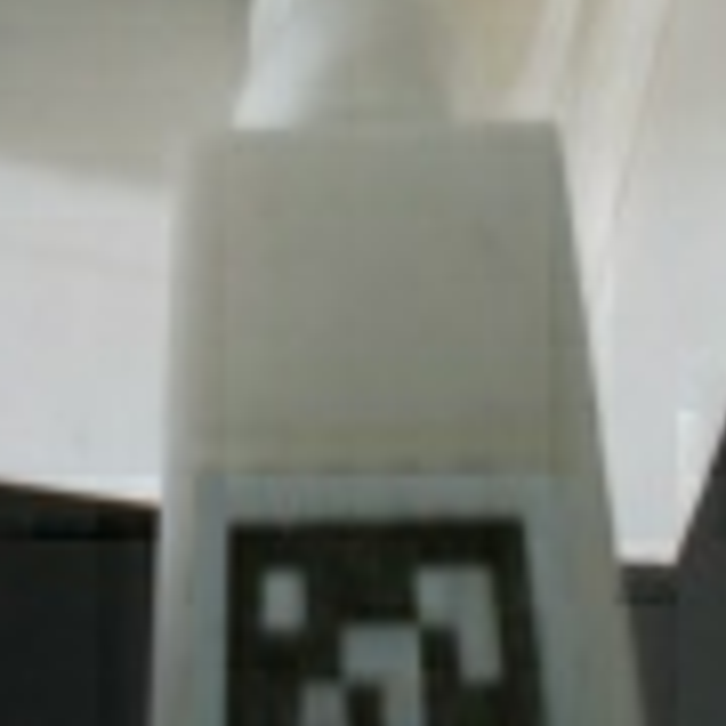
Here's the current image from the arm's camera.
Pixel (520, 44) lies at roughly 13.2cm from the camera.
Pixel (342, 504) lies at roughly 7.8cm from the camera.
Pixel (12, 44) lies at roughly 13.5cm from the camera.
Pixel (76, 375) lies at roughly 13.9cm from the camera.
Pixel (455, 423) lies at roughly 8.1cm from the camera.
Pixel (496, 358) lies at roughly 8.3cm from the camera.
